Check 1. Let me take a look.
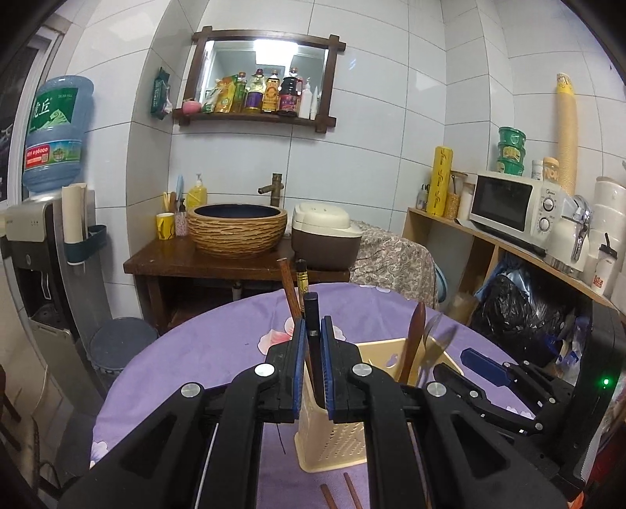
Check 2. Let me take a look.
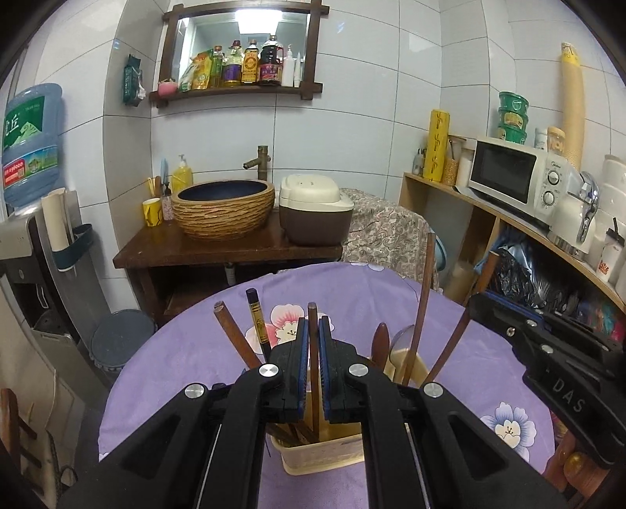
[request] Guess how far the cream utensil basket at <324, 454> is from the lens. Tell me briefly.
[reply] 15 cm, roughly.
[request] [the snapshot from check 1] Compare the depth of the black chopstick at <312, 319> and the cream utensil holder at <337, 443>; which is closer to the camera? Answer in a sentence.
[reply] That's the black chopstick.
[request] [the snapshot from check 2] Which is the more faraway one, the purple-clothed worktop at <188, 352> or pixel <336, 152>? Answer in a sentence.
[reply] I think pixel <336, 152>.
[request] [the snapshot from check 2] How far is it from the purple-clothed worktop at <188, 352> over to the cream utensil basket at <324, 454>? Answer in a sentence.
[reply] My estimate is 30 cm.
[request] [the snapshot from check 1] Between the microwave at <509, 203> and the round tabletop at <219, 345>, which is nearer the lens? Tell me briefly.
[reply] The round tabletop, by the look of it.
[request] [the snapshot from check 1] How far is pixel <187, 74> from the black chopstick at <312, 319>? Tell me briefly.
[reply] Straight line: 131 cm.
